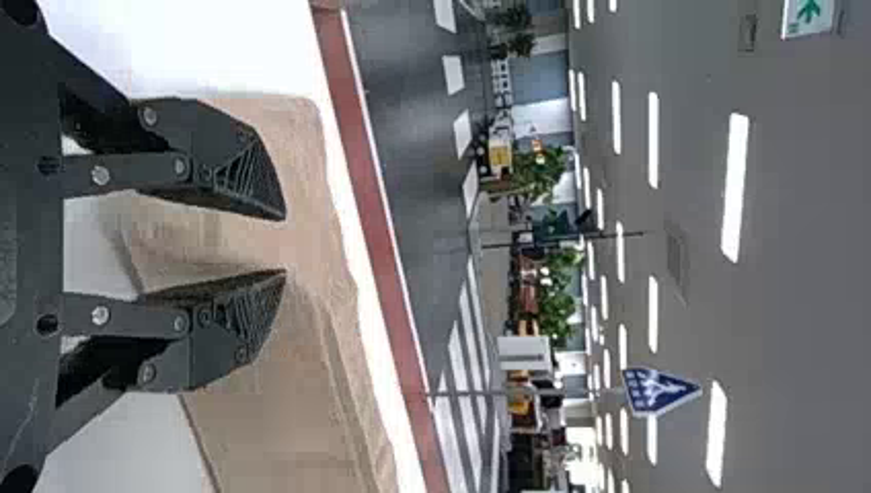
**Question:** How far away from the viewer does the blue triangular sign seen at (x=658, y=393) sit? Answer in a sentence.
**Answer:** The distance between the lens and the blue triangular sign seen at (x=658, y=393) is 307.6 cm.

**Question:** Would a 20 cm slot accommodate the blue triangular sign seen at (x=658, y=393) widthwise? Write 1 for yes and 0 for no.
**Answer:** 0

